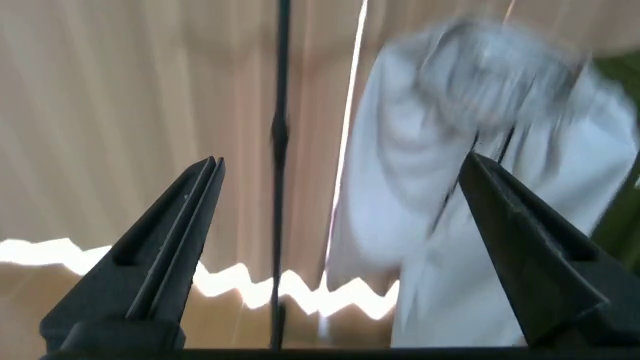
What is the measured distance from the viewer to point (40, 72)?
30.09 inches

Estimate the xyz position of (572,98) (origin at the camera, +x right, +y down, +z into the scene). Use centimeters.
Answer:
(27.7, -8.9, 34.5)

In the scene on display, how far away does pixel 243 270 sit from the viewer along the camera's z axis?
1133 millimetres

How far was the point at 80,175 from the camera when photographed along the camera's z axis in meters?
0.98

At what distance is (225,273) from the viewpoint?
1160 mm

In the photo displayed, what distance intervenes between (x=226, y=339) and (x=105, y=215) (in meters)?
0.58

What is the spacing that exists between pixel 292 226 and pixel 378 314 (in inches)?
16.62

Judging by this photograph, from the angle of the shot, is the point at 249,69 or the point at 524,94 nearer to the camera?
the point at 524,94

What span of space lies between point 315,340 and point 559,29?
98.5cm

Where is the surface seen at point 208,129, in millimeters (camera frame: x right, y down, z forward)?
(-264, -127, 801)

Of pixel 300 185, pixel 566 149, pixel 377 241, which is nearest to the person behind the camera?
pixel 566 149

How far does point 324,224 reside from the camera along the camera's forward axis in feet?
3.08

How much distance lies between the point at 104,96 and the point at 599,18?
103.6 centimetres

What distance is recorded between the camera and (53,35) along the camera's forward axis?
707 millimetres

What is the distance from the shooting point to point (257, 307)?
1069mm

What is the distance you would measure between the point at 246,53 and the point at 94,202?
2.555 feet

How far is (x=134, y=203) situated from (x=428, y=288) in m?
0.90

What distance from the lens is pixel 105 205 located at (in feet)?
3.47

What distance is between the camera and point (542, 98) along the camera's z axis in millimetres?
369

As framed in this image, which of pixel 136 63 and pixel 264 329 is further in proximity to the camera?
pixel 264 329

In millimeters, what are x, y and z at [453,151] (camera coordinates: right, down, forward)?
(201, -43, 470)

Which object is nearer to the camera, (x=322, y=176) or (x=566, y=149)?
(x=566, y=149)

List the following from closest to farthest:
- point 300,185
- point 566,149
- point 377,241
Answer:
point 566,149
point 377,241
point 300,185
